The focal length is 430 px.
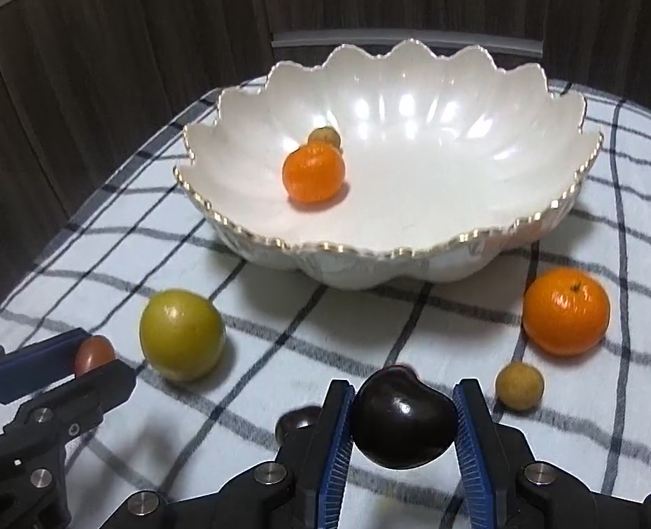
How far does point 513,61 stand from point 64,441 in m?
0.87

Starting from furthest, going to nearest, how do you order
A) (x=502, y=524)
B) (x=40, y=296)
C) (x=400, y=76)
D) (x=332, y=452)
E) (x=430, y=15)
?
1. (x=430, y=15)
2. (x=400, y=76)
3. (x=40, y=296)
4. (x=332, y=452)
5. (x=502, y=524)

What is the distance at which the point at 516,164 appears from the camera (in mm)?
291

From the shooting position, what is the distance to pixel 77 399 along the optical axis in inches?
5.01

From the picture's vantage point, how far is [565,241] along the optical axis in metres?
0.25

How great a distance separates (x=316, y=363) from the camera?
22.1 cm

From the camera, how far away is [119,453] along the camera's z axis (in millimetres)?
197

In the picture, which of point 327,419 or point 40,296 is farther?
point 40,296

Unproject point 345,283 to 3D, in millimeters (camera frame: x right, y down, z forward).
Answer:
(10, 9, 212)

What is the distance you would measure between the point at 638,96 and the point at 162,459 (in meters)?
0.93

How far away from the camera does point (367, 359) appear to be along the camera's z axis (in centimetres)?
21.7

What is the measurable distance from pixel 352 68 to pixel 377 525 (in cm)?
36.2

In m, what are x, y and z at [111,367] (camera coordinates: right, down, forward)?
(-0.084, 0.038, 0.149)

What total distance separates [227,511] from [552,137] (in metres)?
0.30

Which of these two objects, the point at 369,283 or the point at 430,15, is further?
the point at 430,15

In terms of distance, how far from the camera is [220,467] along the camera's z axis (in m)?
0.19

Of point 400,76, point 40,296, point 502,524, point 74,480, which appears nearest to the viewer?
point 502,524

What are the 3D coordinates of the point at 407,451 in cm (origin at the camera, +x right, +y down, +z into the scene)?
(1.9, 4.8, 10.1)

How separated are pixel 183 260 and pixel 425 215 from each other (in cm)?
17.1

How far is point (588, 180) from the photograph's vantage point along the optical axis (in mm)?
285

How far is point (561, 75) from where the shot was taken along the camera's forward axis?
692 millimetres

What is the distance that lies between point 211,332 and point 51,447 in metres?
0.11

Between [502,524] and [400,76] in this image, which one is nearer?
[502,524]
